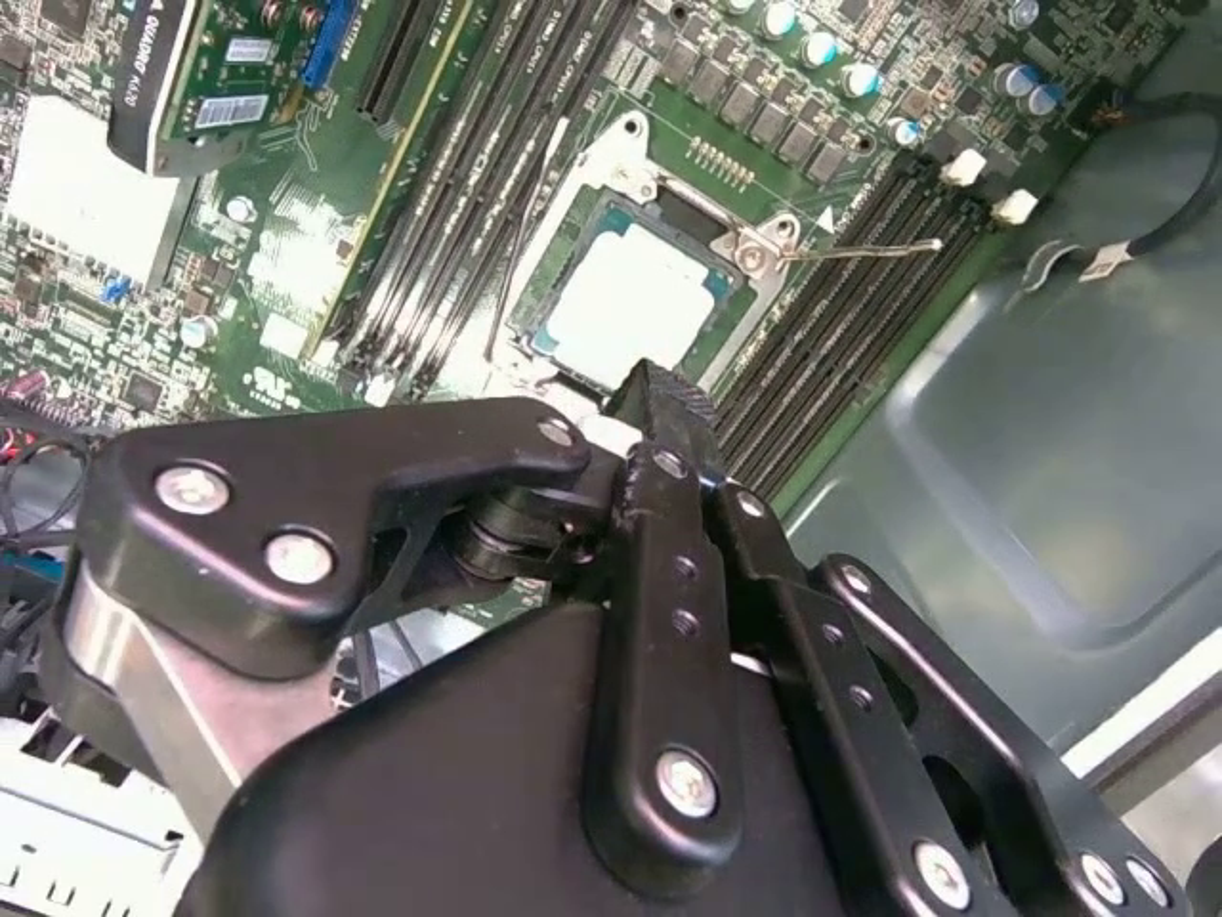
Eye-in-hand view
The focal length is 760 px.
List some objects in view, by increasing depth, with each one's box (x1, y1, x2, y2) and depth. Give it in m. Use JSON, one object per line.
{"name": "cylindrical capacitor", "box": [802, 31, 838, 67], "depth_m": 0.209}
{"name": "cylindrical capacitor", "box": [842, 63, 882, 97], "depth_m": 0.212}
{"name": "white plastic connector", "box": [941, 149, 987, 187], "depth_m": 0.212}
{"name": "blue connector", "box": [300, 0, 359, 92], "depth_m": 0.213}
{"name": "cylindrical capacitor", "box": [993, 63, 1039, 99], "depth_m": 0.214}
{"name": "black memory slot", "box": [357, 0, 443, 124], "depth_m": 0.214}
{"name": "cylindrical capacitor", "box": [1023, 84, 1065, 117], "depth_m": 0.215}
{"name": "white plastic connector", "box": [993, 189, 1039, 225], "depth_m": 0.217}
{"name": "cylindrical capacitor", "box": [888, 117, 922, 147], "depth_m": 0.218}
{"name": "black memory slot", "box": [718, 160, 920, 439], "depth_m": 0.228}
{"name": "black memory slot", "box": [414, 0, 636, 392], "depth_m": 0.232}
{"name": "green expansion card", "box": [0, 0, 1182, 510], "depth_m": 0.239}
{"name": "black memory slot", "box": [729, 199, 955, 481], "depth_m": 0.246}
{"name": "black memory slot", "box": [344, 2, 533, 369], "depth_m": 0.247}
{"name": "black memory slot", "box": [718, 187, 928, 458], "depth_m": 0.248}
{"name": "cylindrical capacitor", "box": [179, 315, 220, 350], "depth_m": 0.251}

